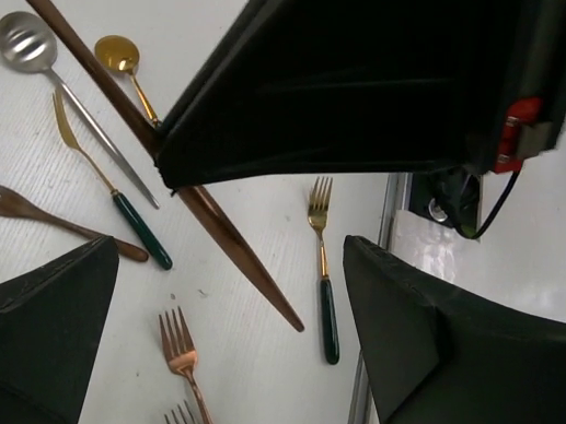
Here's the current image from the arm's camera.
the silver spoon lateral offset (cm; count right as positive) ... -18
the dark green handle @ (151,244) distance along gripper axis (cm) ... 13
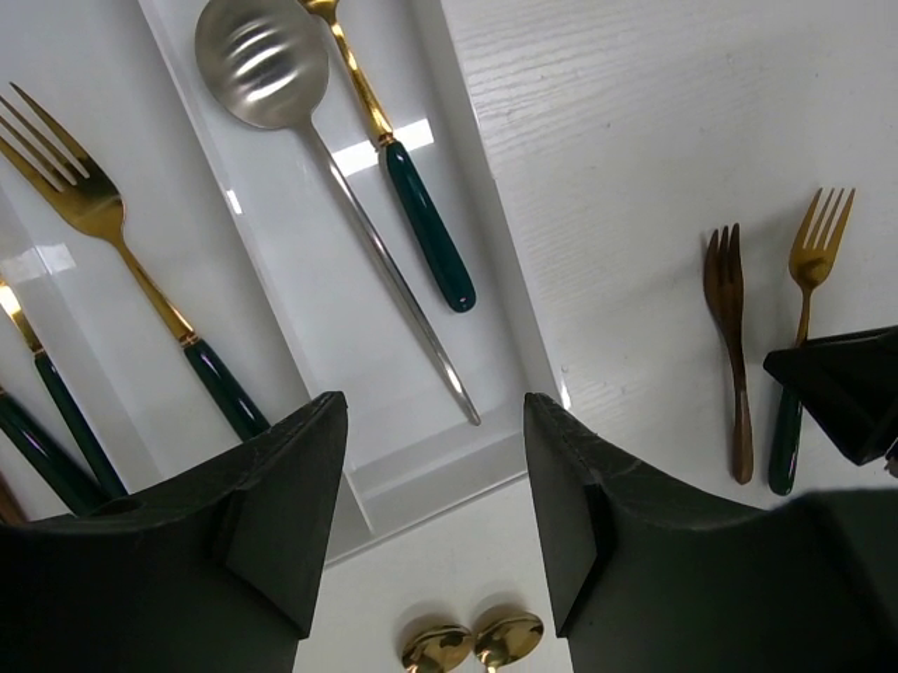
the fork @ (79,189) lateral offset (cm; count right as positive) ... -14
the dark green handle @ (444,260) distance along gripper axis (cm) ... 11
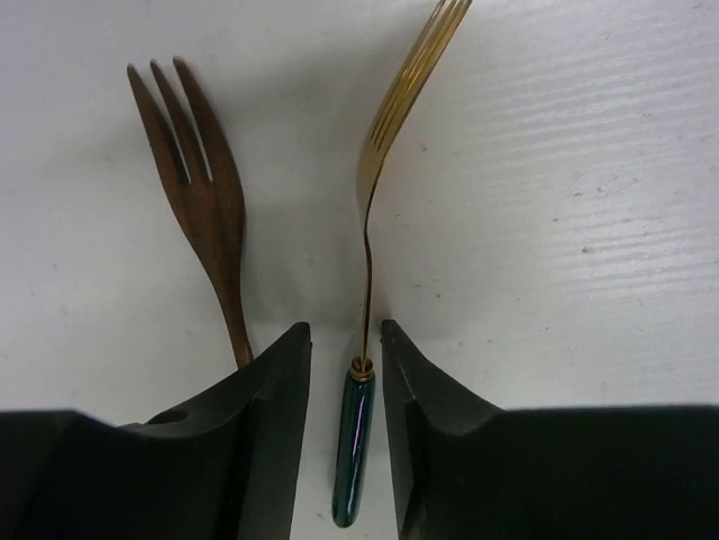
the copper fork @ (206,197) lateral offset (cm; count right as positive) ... -4
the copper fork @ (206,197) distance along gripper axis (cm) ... 2
